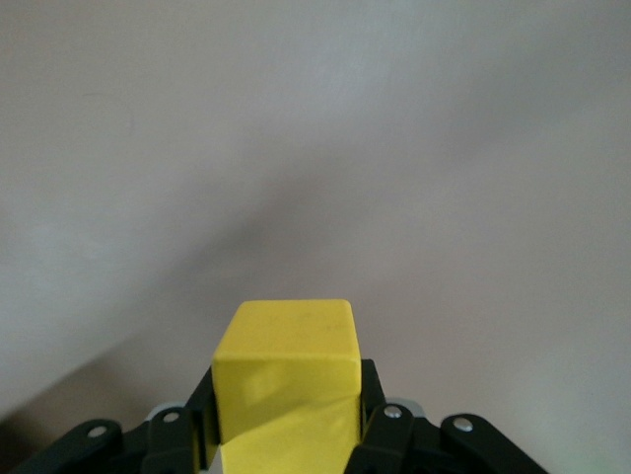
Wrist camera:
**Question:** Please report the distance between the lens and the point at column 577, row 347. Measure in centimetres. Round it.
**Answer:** 46 centimetres or so.

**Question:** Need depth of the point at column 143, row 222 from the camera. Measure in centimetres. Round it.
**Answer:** The camera is 41 centimetres from the point at column 143, row 222.

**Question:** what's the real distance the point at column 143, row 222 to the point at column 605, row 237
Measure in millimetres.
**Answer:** Around 507 millimetres, point to point.

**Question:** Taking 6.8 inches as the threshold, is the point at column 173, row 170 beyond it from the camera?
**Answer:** Yes

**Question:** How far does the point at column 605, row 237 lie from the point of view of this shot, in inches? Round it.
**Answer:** The point at column 605, row 237 sits about 16 inches away.

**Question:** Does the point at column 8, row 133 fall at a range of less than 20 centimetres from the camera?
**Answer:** No

